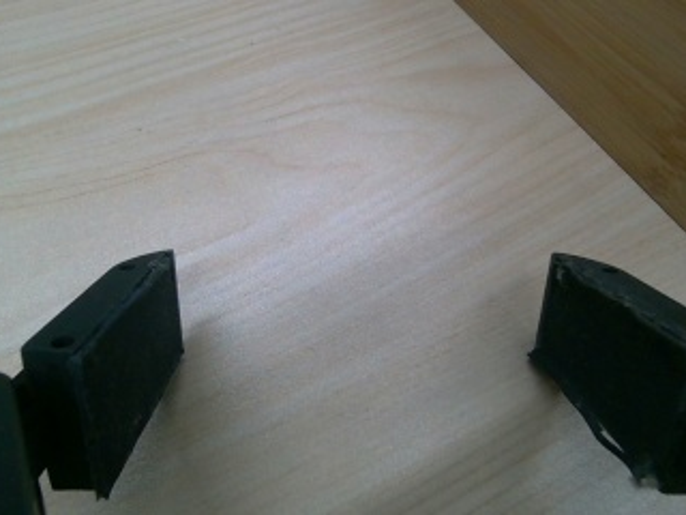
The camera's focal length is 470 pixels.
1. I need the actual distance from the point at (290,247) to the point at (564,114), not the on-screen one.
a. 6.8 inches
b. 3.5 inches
b
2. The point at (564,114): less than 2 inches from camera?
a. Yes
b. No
b
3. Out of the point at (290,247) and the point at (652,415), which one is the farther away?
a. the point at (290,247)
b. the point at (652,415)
a
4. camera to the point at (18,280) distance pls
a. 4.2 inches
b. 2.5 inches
a
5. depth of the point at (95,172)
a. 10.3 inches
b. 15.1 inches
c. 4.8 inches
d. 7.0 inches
c
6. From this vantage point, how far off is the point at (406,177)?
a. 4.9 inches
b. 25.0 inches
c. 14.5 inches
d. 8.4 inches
a
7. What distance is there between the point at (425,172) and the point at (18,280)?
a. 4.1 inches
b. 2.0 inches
a
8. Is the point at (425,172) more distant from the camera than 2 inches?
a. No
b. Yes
b
